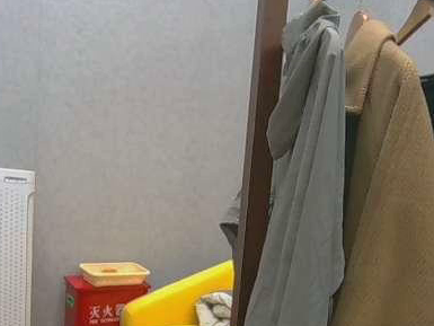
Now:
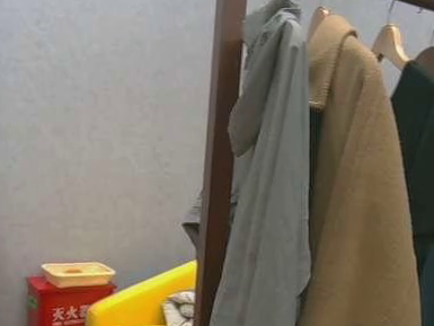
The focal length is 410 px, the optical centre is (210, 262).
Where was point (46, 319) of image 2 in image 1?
[83, 317]
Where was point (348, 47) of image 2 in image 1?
[386, 52]
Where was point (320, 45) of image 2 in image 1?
[358, 50]
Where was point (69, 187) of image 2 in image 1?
[106, 189]
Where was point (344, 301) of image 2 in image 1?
[378, 303]
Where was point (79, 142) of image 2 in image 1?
[116, 145]
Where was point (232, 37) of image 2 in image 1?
[272, 43]
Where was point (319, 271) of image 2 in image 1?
[353, 272]
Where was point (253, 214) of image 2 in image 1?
[288, 217]
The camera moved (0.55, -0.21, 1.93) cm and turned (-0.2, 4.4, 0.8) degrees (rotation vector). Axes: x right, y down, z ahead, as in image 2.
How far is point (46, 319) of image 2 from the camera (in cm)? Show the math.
In image 1: (83, 317)
Lens distortion: small
With the camera's turn undone = (83, 317) rotated by (0.2, -4.4, -0.8) degrees = (48, 319)
Parallax in x = 48 - 46 = 2 px, too small to triangulate
Depth by eye ≈ 177.0 cm
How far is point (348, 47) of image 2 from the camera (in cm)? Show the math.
In image 1: (386, 52)
Lens distortion: small
With the camera's turn undone = (386, 52) rotated by (0.2, -4.4, -0.8) degrees = (347, 54)
Parallax in y = 54 - 47 = 7 px, too small to triangulate
Depth by eye ≈ 50.1 cm
